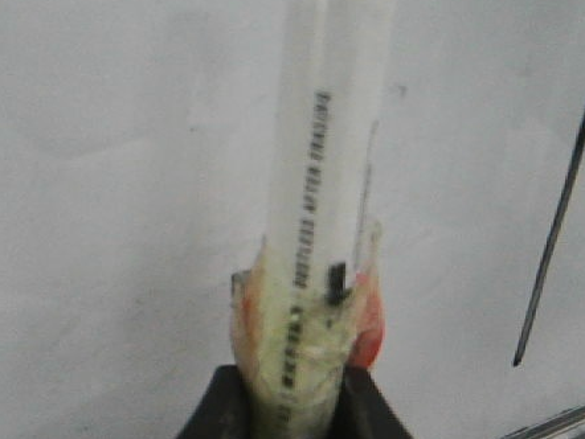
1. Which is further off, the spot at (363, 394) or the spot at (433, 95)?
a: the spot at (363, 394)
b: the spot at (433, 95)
b
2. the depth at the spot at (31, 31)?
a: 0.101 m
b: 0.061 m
a
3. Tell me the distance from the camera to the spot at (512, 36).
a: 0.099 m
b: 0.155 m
b
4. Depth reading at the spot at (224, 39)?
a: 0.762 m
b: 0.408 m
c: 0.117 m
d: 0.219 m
c
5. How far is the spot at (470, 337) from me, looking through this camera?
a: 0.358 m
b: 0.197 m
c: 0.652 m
b
